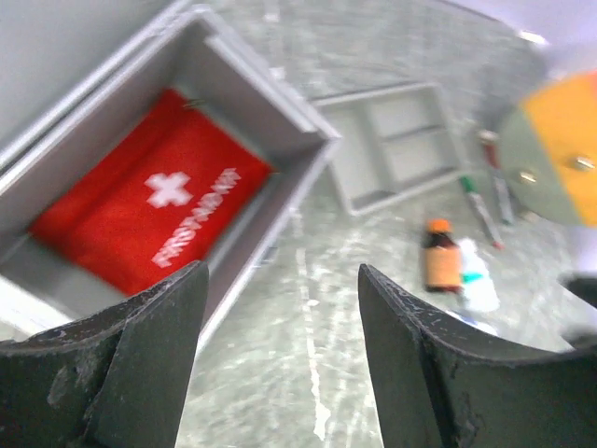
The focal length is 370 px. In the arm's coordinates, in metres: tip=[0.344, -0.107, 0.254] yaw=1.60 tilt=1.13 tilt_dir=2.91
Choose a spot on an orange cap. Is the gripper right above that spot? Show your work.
Orange cap: at (436, 226)
Going straight down, the gripper lands at: (187, 289)
Offset right in the picture ~ 0.321 m
Offset up in the picture ~ 0.088 m
Picture right, in the arm's axes = (cos(yaw), sin(yaw)) = (cos(1.60), sin(1.60)) = (-0.029, 1.000)
Picture up, in the arm's axes = (-sin(yaw), cos(yaw)) = (-1.000, -0.029)
Move = offset right * picture right + offset up * picture up = 0.321 * (-0.029, 1.000) + 0.088 * (-1.000, -0.029) = (-0.097, 0.318) m
Goal = tip + move = (0.344, -0.107) + (-0.097, 0.318) = (0.247, 0.211) m
Distance to move = sqrt((-0.097)**2 + 0.318**2) = 0.332 m
Lined up (within 0.02 m)? 0.332 >= 0.02, so no
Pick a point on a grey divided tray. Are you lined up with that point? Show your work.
Grey divided tray: at (401, 151)
Going straight down, the gripper lands at: (187, 289)
Offset right in the picture ~ 0.288 m
Offset up in the picture ~ 0.198 m
Picture right, in the arm's axes = (cos(yaw), sin(yaw)) = (cos(1.60), sin(1.60)) = (-0.029, 1.000)
Picture up, in the arm's axes = (-sin(yaw), cos(yaw)) = (-1.000, -0.029)
Move = offset right * picture right + offset up * picture up = 0.288 * (-0.029, 1.000) + 0.198 * (-1.000, -0.029) = (-0.206, 0.282) m
Goal = tip + move = (0.344, -0.107) + (-0.206, 0.282) = (0.138, 0.175) m
Distance to move = sqrt((-0.206)**2 + 0.282**2) = 0.349 m
Lined up (within 0.02 m)? 0.349 >= 0.02, so no
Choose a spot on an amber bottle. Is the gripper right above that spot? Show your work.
Amber bottle: at (442, 252)
Going straight down, the gripper lands at: (187, 289)
Offset right in the picture ~ 0.321 m
Offset up in the picture ~ 0.051 m
Picture right, in the arm's axes = (cos(yaw), sin(yaw)) = (cos(1.60), sin(1.60)) = (-0.029, 1.000)
Picture up, in the arm's axes = (-sin(yaw), cos(yaw)) = (-1.000, -0.029)
Move = offset right * picture right + offset up * picture up = 0.321 * (-0.029, 1.000) + 0.051 * (-1.000, -0.029) = (-0.060, 0.320) m
Goal = tip + move = (0.344, -0.107) + (-0.060, 0.320) = (0.284, 0.213) m
Distance to move = sqrt((-0.060)**2 + 0.320**2) = 0.326 m
Lined up (within 0.02 m)? 0.326 >= 0.02, so no
